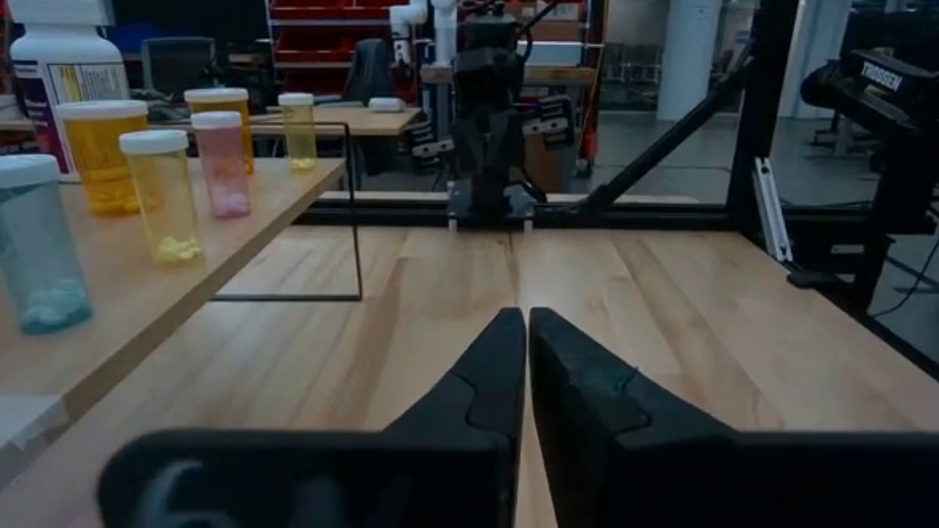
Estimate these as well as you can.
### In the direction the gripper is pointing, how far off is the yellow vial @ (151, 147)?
13.1 centimeters along the approach axis.

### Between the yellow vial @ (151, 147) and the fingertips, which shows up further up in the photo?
In the photo, the yellow vial @ (151, 147) appears further up.

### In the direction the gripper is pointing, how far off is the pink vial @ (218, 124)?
20.6 centimeters along the approach axis.

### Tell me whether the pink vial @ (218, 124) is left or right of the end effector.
Left!

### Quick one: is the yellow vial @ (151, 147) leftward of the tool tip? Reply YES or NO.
YES

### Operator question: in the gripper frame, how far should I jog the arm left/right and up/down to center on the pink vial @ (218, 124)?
It's 16.5 centimeters left and 2.1 centimeters up in the gripper's frame.

